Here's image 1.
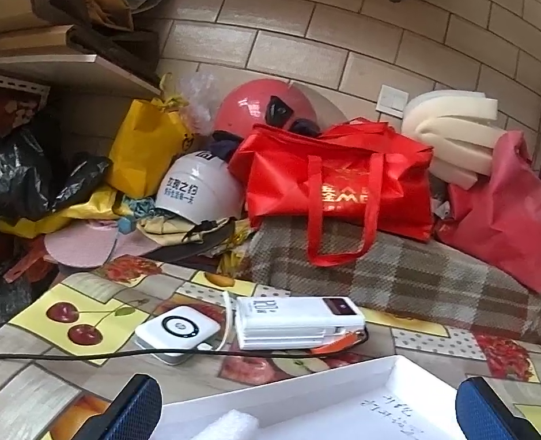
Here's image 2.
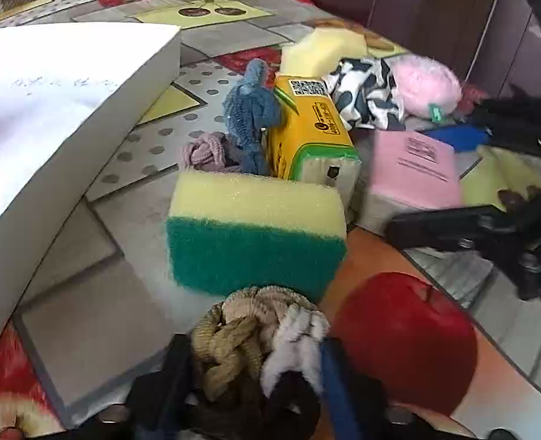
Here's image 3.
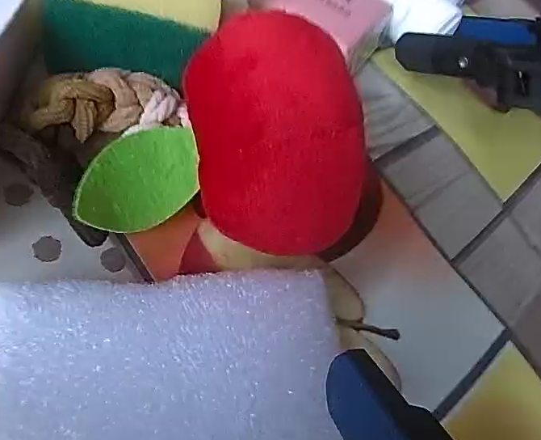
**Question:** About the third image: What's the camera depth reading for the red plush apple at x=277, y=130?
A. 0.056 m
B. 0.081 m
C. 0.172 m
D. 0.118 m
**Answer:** D.

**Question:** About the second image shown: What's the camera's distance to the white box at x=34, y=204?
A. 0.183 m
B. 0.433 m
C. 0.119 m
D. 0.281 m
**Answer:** C.

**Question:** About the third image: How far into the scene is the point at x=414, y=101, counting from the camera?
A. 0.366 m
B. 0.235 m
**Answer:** B.

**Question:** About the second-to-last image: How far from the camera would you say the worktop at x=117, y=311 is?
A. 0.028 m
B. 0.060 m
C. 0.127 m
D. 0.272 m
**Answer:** C.

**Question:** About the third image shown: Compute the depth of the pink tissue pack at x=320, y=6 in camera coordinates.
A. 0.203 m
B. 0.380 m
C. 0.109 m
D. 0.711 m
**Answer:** A.

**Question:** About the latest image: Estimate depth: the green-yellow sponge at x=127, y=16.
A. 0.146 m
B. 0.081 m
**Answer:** A.

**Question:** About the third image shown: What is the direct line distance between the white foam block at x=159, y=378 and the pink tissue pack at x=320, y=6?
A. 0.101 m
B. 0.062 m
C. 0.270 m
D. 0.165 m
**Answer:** D.

